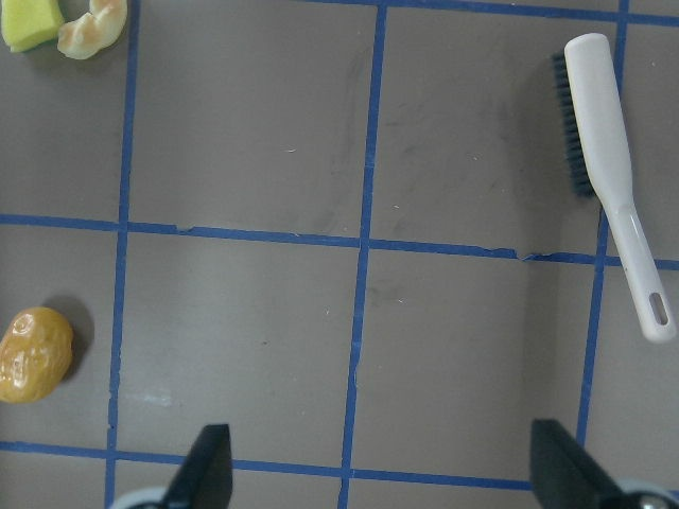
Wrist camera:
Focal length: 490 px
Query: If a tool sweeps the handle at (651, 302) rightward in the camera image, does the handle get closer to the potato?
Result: No.
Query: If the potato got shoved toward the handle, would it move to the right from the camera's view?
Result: Yes.
